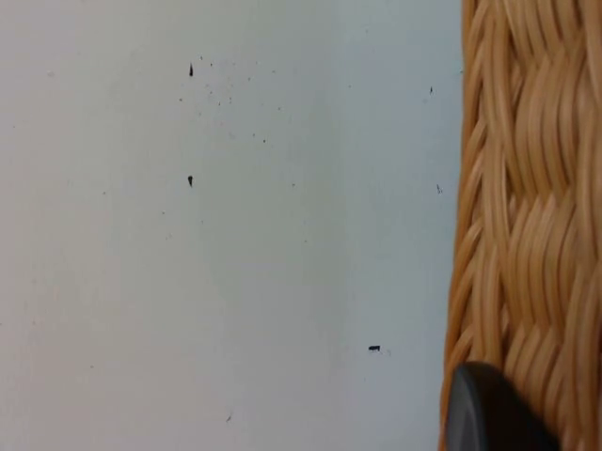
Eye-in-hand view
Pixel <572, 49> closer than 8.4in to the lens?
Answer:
Yes.
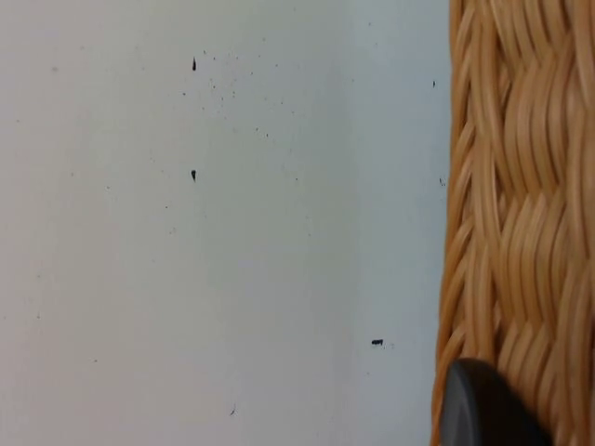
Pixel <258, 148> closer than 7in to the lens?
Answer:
No.
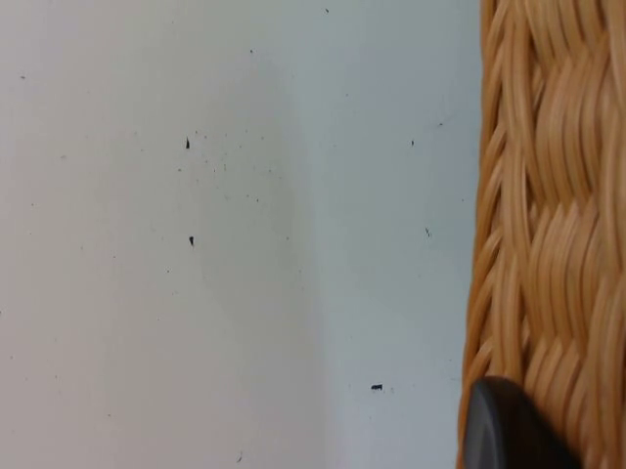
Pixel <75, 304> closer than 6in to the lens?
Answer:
No.
